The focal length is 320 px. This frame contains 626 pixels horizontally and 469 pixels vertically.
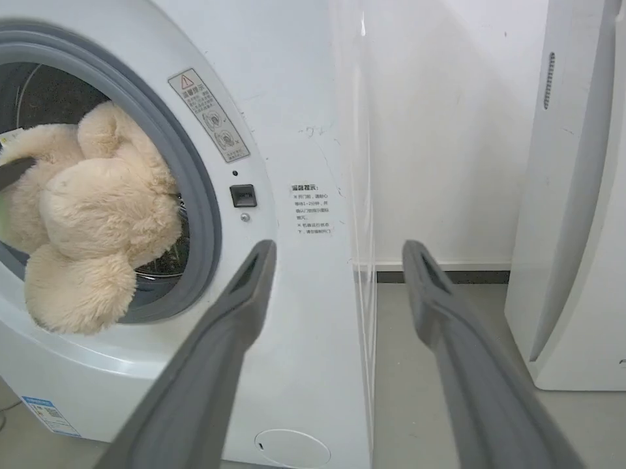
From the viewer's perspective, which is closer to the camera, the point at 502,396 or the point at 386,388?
the point at 502,396

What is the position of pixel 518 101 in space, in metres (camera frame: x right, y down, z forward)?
(0.430, -0.278, 0.633)

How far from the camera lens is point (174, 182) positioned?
1.036ft

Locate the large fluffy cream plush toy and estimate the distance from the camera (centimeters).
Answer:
(93, 214), 27.9 centimeters

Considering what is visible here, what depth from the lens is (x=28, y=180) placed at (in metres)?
0.304

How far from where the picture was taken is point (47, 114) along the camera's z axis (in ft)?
1.361

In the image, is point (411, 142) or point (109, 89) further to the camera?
point (411, 142)

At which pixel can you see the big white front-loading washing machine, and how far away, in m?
(289, 117), 0.243 m

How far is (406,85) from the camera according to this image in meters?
0.672

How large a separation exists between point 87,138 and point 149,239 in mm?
112

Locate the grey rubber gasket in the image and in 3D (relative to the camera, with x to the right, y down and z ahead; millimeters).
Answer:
(203, 208), at (-106, -26, 318)

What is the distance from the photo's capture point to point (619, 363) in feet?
1.604

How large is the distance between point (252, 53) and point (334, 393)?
36.8 cm

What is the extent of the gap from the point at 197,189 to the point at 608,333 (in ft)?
2.037

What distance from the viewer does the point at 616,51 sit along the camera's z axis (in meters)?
0.306

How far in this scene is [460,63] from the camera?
62.8 cm

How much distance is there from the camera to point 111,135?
0.311m

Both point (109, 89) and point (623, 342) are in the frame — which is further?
point (623, 342)

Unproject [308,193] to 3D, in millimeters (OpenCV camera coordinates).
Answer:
(-3, -34, 269)

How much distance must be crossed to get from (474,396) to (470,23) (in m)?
0.744
